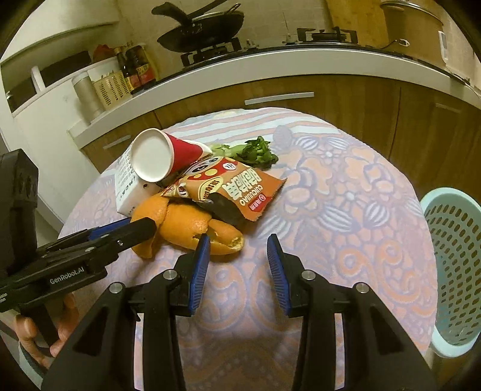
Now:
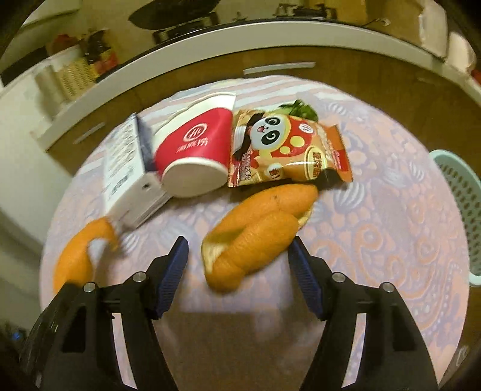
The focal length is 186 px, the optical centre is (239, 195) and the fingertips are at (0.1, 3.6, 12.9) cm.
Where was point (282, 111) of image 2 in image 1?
[237, 148]
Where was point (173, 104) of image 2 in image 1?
[178, 131]
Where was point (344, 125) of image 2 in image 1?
[303, 161]
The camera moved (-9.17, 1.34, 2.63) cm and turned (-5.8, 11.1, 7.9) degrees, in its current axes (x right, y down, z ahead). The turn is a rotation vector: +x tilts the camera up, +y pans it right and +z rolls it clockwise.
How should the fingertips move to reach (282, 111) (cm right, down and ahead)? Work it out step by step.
Match in image 1: (237, 148)
Lens distortion: small
Corrected for the turn = (237, 148) rotated by (5.8, -11.1, -7.9) degrees = (192, 129)
Parallax in x = 192 - 282 = -90 px
Pixels from centre = 192 - 239 = -47 px
Depth = (focal length * move right - pixels from centre * move ahead) / parallax = (186 * (-9.17) - (-47) * 2.63) / (-90) = (-1705.62 - (-123.61)) / (-90) = -1582.01 / (-90) = 17.6 cm
Right of the camera ≈ 4.5 cm
Down from the camera ≈ -8.8 cm
From the fingertips = (right, down, depth) - fingertips = (4.5, -8.8, 17.6) - (0.1, 3.6, 12.9) = (4.4, -12.4, 4.7) cm
Would closing now pinch that exact spot? no
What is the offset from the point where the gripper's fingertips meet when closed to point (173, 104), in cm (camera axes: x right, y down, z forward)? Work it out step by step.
Match in image 1: (178, 131)
Lens distortion: large, but it has little effect on this depth
Corrected for the turn = (178, 131) rotated by (5.8, -11.1, -7.9) degrees = (120, 115)
Parallax in x = 120 - 173 = -53 px
Pixels from centre = 120 - 239 = -119 px
Depth = (focal length * move right - pixels from centre * move ahead) / parallax = (186 * (-9.17) - (-119) * 2.63) / (-53) = (-1705.62 - (-312.97)) / (-53) = -1392.65 / (-53) = 26.3 cm
Right of the camera ≈ -10.9 cm
Down from the camera ≈ -14.8 cm
From the fingertips = (right, down, depth) - fingertips = (-10.9, -14.8, 26.3) - (0.1, 3.6, 12.9) = (-11.0, -18.4, 13.4) cm
Would closing now pinch that exact spot? no
